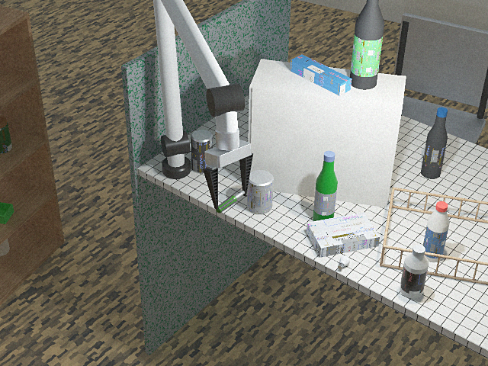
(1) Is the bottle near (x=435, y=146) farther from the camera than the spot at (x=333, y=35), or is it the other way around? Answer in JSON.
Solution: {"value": "spot at (x=333, y=35)"}
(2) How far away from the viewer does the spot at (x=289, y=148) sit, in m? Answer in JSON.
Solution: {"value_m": 2.38}
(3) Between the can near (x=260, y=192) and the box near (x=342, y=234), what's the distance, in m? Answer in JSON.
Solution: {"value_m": 0.26}
